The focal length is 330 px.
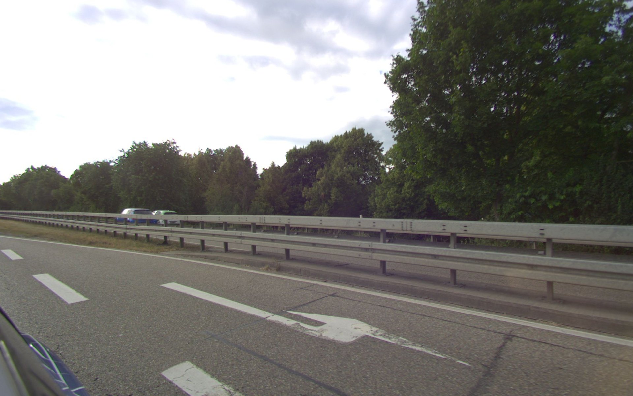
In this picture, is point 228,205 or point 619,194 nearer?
point 619,194

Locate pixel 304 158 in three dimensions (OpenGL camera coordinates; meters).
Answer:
(-1.00, 5.20, -45.49)

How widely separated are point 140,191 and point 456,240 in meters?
39.9

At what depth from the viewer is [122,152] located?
4056 cm

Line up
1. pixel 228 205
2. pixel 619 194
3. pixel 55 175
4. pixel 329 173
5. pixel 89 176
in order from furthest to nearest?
pixel 55 175 > pixel 89 176 > pixel 329 173 > pixel 228 205 > pixel 619 194

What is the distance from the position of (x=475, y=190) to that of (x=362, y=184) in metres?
29.1

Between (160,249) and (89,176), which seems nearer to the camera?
(160,249)

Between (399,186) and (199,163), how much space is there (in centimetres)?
3797

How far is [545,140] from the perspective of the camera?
16059 millimetres

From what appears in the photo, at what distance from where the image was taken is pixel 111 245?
1258 centimetres

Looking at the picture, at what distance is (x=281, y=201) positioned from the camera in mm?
41825

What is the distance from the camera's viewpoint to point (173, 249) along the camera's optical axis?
11276mm

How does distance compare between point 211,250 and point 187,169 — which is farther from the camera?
point 187,169

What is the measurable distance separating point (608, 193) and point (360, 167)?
29182 millimetres

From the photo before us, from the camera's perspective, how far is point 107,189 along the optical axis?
51110 mm

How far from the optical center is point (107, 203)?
167ft

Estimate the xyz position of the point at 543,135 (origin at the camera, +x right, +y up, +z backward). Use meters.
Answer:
(10.97, 2.84, -15.55)

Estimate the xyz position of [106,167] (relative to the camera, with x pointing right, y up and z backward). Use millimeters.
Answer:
(-33049, 4664, -52939)

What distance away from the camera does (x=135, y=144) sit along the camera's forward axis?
140 feet

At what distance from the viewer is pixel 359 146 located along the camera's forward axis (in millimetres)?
41081

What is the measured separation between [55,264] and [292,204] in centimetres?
3575

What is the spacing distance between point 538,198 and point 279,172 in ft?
124

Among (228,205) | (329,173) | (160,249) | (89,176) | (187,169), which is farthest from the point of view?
(89,176)
